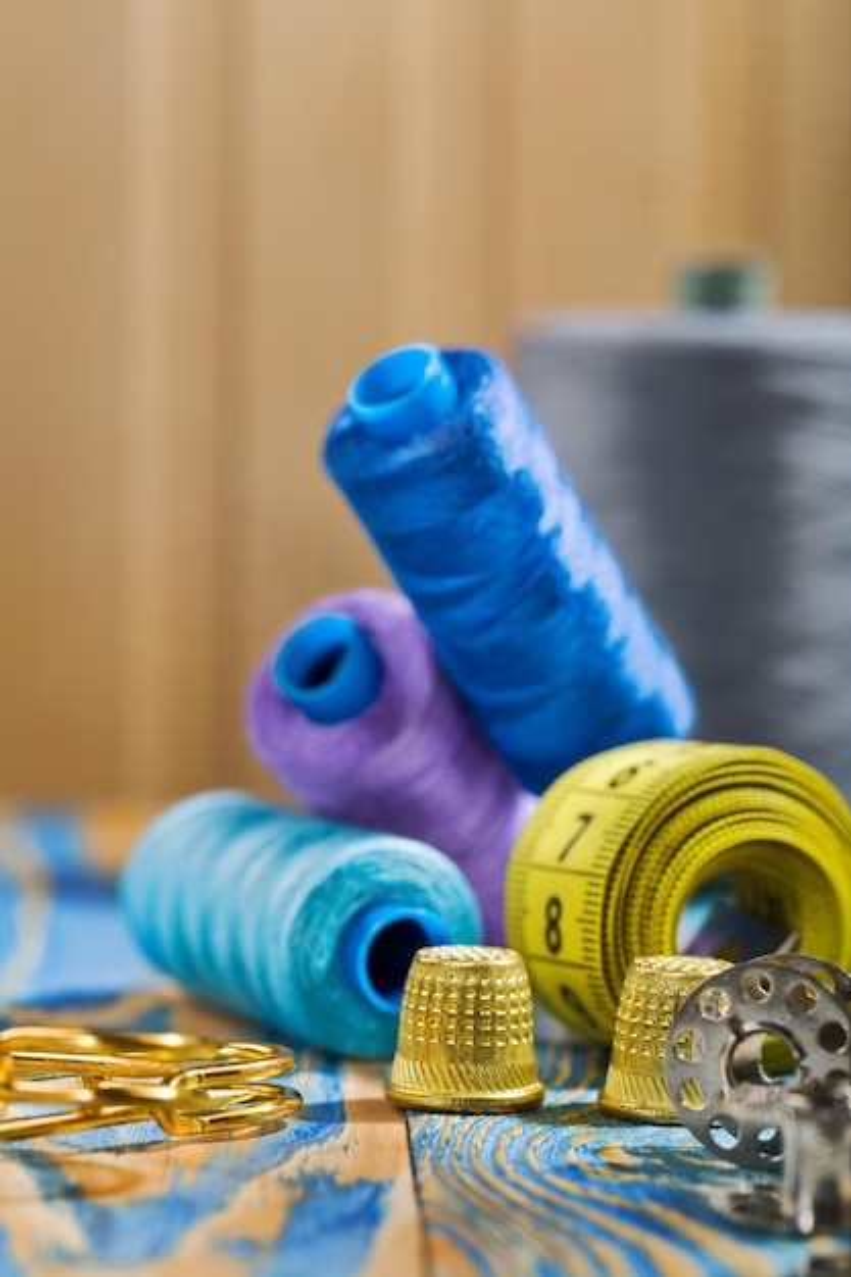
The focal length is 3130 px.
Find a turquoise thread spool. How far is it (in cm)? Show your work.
Location: (292, 914)
Edge pixels: (125, 870), (472, 943)
Span in the image = √((472 - 125)² + (943 - 870)²) = 355 px
Actual span ≈ 4.4 cm
Distance = focal length · actual span / span in the image = 3130 · 4.4 / 355 = 38.8 cm
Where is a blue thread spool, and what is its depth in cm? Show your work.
Location: (501, 562)
Edge pixels: (378, 362), (611, 745)
Span in the image = √((611 - 378)² + (745 - 362)²) = 448 px
Actual span ≈ 5.6 cm
Distance = focal length · actual span / span in the image = 3130 · 5.6 / 448 = 39.1 cm
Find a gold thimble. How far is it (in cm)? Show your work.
Location: (466, 1033)
Edge pixels: (462, 1112), (470, 945)
Span in the image = √((470 - 462)² + (1112 - 945)²) = 167 px
Actual span ≈ 1.9 cm
Distance = focal length · actual span / span in the image = 3130 · 1.9 / 167 = 35.6 cm
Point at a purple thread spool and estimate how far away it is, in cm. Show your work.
Location: (386, 737)
Edge pixels: (288, 627), (505, 872)
Span in the image = √((505 - 288)² + (872 - 627)²) = 327 px
Actual span ≈ 4.2 cm
Distance = focal length · actual span / span in the image = 3130 · 4.2 / 327 = 40.2 cm
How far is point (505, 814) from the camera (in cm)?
41.4
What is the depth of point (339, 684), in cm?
40.2
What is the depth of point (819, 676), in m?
0.48
